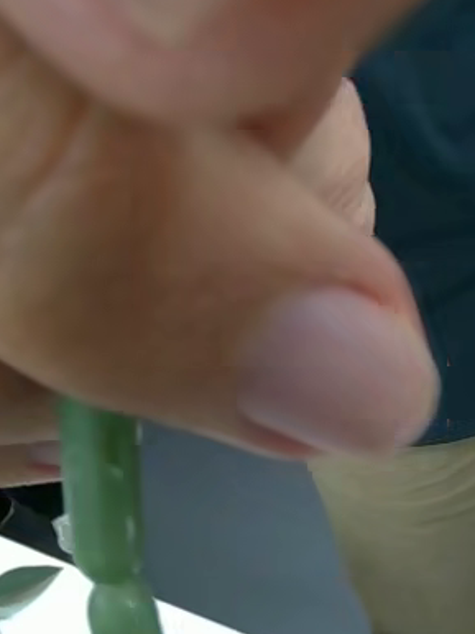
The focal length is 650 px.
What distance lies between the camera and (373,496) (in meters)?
0.536

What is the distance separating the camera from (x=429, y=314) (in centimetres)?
43.3

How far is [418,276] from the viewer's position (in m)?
0.420

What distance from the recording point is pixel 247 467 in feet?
5.844

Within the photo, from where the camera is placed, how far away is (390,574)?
576mm

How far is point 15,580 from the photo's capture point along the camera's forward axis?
1.824 feet

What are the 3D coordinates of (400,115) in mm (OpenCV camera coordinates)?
(89, -110, 370)

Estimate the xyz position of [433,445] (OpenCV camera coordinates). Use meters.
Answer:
(0.151, 0.100, 0.501)

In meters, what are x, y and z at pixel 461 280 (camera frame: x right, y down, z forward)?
(0.142, -0.023, 0.421)

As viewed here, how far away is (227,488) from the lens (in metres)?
1.728

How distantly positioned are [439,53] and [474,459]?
31.2 cm

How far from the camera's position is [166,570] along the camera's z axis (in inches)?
59.96

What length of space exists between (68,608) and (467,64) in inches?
19.31

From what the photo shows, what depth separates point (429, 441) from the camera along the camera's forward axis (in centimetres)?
49.2
